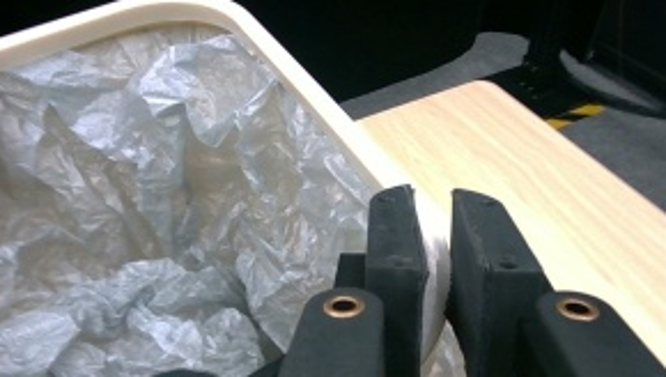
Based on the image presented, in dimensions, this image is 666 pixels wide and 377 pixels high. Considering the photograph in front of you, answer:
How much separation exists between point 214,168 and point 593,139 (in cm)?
157.7

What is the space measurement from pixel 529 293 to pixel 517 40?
1934 mm

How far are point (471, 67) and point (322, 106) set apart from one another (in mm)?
1647

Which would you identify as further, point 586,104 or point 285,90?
point 586,104

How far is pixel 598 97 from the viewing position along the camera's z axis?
1.62m

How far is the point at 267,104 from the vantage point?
191 millimetres

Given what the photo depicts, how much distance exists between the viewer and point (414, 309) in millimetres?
75

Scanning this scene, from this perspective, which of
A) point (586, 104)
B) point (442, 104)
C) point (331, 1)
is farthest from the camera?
point (586, 104)

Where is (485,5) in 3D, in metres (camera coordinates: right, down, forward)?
(0.536, -0.639, 1.704)

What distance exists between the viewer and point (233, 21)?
0.636ft

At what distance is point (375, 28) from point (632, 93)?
941mm

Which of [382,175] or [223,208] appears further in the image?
[223,208]

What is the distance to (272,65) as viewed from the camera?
0.602ft

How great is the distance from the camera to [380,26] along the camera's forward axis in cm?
142.7

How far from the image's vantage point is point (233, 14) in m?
0.19

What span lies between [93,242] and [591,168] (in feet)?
1.70

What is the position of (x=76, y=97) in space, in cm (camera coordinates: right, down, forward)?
(-9.6, -3.4, 20.1)

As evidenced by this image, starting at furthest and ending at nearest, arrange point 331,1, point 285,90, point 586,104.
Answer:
1. point 586,104
2. point 331,1
3. point 285,90

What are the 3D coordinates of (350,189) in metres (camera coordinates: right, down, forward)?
(0.006, 0.000, 0.159)

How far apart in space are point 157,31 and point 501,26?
1735mm

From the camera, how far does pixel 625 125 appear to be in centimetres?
154.3

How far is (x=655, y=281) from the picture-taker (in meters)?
0.43

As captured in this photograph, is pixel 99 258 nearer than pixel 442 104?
Yes
